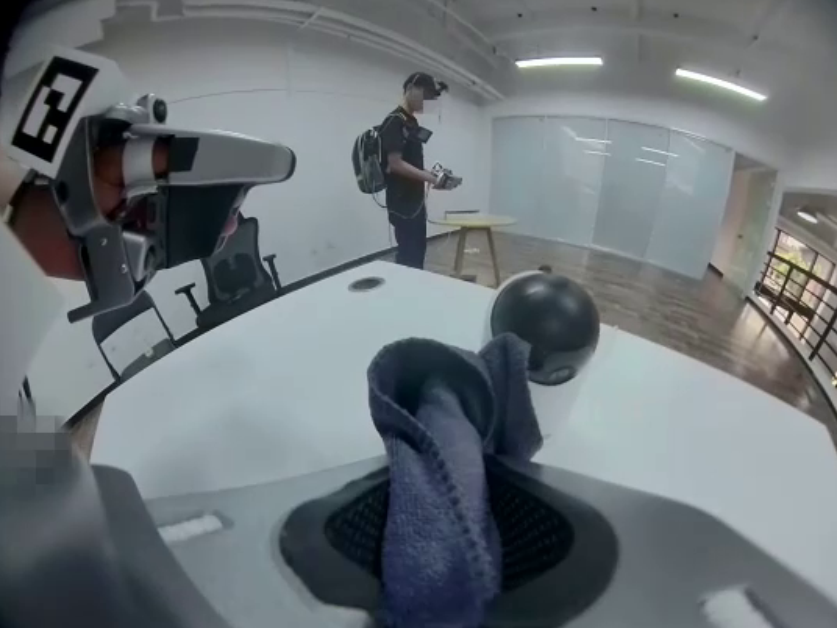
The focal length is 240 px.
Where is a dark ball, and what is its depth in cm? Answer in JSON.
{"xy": [545, 328], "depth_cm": 10.7}
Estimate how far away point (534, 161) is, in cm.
343.4
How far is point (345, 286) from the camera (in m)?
0.405
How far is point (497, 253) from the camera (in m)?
3.057
